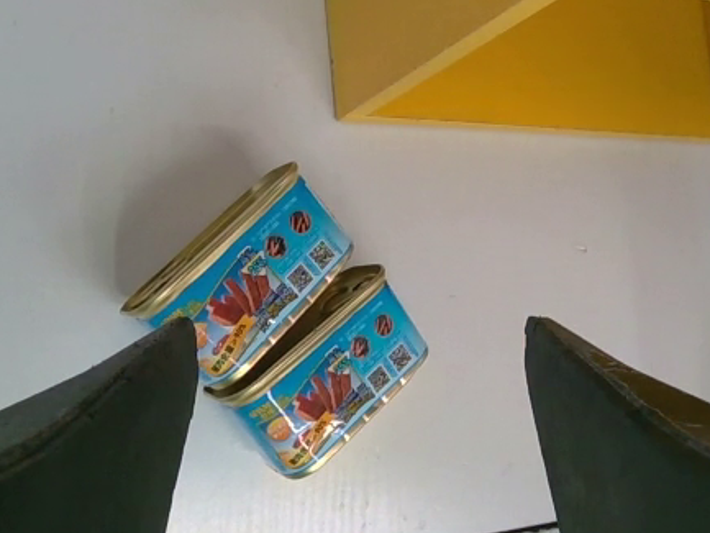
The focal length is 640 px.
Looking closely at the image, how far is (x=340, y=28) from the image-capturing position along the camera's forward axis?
1.141ft

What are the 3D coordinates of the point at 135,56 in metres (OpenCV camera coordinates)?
(-0.108, -0.103, 0.312)

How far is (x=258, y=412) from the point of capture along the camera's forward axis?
0.28 meters

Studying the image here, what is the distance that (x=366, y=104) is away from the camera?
331 mm

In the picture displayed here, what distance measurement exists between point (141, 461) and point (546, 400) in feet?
0.26

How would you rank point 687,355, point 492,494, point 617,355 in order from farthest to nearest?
point 687,355
point 617,355
point 492,494

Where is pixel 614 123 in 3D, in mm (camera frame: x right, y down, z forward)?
(185, -102, 448)

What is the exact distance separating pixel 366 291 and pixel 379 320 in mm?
16

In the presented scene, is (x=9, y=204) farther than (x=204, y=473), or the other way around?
(x=204, y=473)

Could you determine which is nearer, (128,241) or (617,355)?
(128,241)

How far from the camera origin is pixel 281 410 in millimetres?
277

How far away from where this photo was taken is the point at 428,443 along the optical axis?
1.212 feet

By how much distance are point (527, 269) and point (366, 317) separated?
0.16m

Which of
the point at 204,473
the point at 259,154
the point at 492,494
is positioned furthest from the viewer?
the point at 492,494

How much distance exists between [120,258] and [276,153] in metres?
0.10

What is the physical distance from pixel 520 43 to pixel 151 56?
9.30 inches

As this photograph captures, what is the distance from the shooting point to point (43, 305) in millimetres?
285

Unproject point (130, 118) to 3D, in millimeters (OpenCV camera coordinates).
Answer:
(-108, -71, 308)

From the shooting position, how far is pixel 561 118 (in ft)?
1.40

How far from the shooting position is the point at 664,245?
0.48 m

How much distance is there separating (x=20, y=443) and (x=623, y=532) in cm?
8.5

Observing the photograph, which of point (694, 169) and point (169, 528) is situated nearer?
point (169, 528)

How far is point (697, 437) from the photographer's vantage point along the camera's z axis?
79 mm
